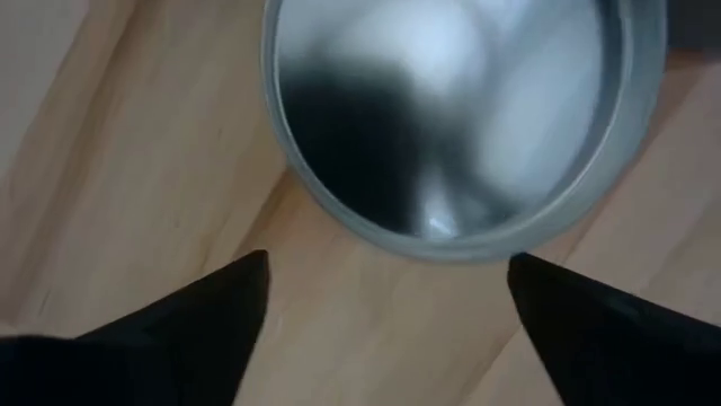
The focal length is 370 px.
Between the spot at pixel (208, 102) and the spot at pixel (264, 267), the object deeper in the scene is the spot at pixel (208, 102).
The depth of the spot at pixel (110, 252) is 16 centimetres.
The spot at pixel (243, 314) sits 9 centimetres from the camera.
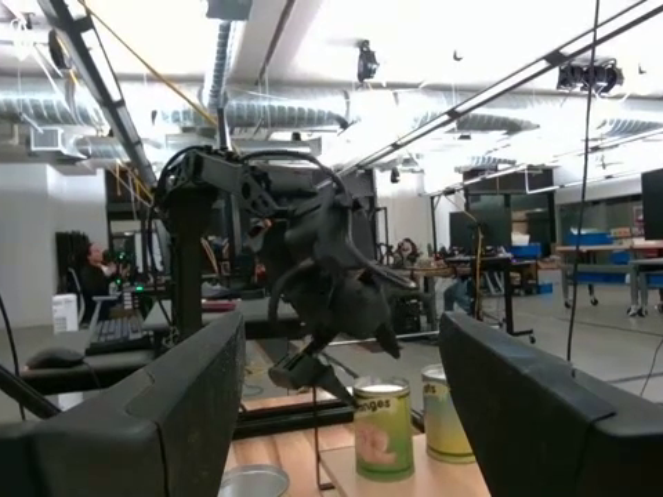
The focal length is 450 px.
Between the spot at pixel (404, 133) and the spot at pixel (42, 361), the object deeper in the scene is the spot at pixel (404, 133).
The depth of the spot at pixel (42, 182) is 497 centimetres.
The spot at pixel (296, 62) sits 413 centimetres from the camera.
